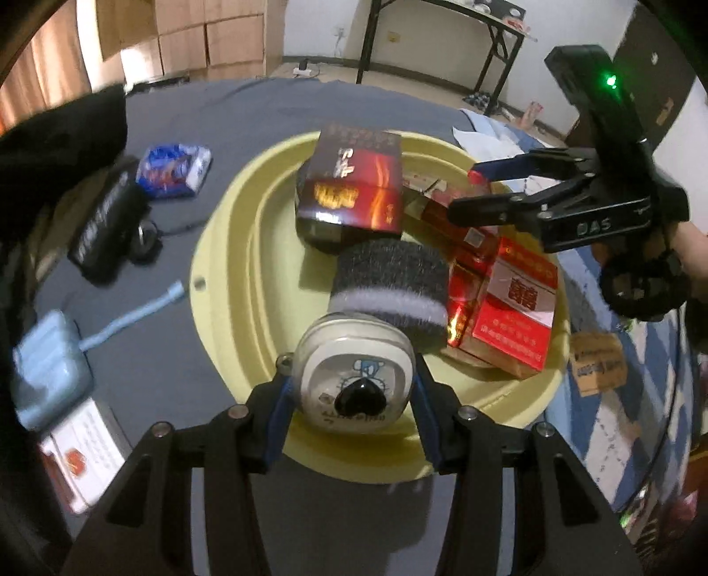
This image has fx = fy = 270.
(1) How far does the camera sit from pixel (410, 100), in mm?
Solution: 313 mm
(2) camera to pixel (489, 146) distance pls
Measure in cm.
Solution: 28.4 cm
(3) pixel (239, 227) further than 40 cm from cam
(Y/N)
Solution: N
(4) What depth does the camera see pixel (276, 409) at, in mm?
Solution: 82 mm
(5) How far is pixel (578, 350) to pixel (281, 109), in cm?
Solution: 41.9 cm
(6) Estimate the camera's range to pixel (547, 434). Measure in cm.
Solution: 6.0 cm
